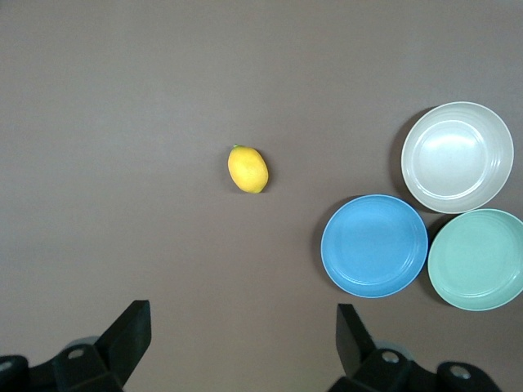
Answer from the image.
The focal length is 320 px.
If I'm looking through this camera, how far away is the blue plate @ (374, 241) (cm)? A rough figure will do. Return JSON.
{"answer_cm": 60}

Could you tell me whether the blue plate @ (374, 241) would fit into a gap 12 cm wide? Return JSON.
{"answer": false}

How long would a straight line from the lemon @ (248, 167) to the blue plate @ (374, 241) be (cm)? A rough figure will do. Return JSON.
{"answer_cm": 28}

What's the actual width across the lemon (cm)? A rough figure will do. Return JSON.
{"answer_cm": 7}

